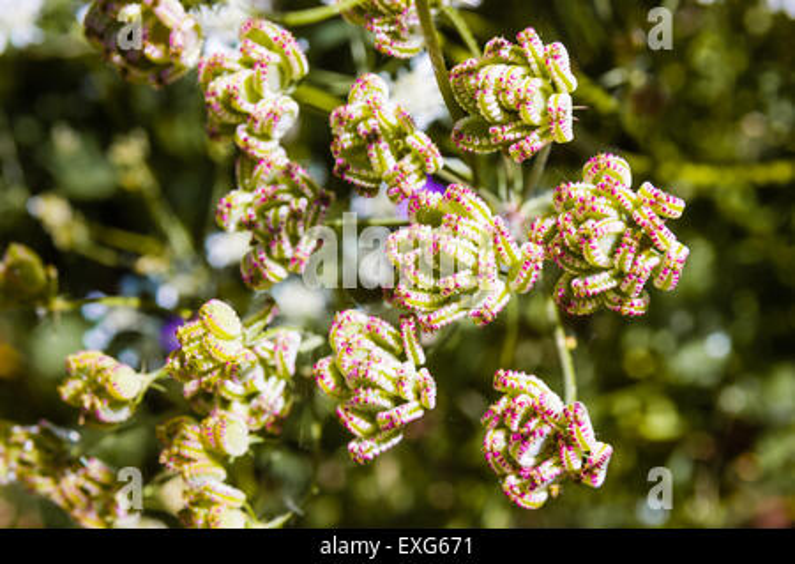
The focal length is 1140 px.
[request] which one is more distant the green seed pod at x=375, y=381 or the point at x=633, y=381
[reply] The point at x=633, y=381 is the farther one.
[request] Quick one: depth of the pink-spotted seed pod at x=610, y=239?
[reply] I'd say 108 millimeters.
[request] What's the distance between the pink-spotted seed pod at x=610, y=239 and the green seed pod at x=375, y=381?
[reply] roughly 27 millimeters
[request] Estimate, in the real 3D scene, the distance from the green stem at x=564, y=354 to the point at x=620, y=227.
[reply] Looks like 19 millimeters.
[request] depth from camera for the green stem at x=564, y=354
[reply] 120 millimeters.
